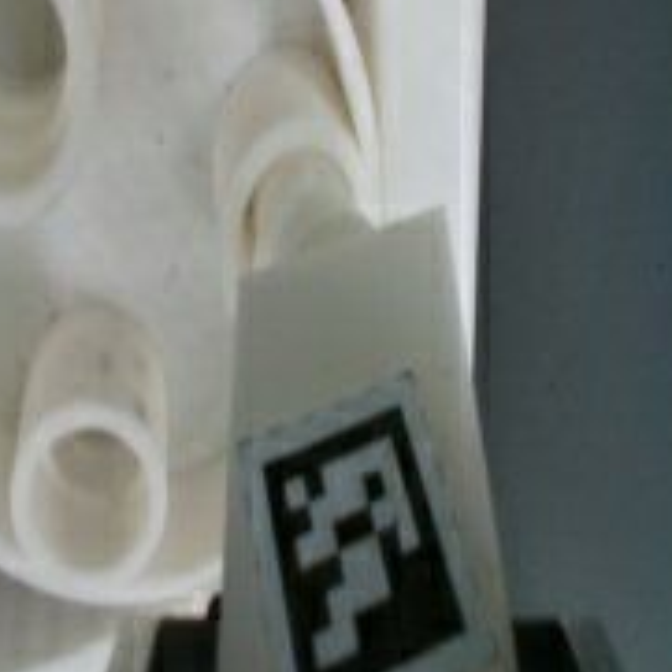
distance from the seat located at 46,161 to pixel 139,53 - 2.4 centimeters.
distance from pixel 595,24 to pixel 1,347 - 15.1 centimeters.
distance from pixel 521,551 to pixel 447,180 - 12.3 centimeters.
distance from pixel 532,484 to pixel 131,569 - 13.6 centimeters.
closer one (pixel 131,569, the seat located at 46,161) - The seat located at 46,161.
camera depth of pixel 1,347 - 13.3 centimeters.
pixel 595,24 distance from viewpoint - 15.2 centimeters.
farther from lens, pixel 532,484 or pixel 139,53 - Pixel 532,484.
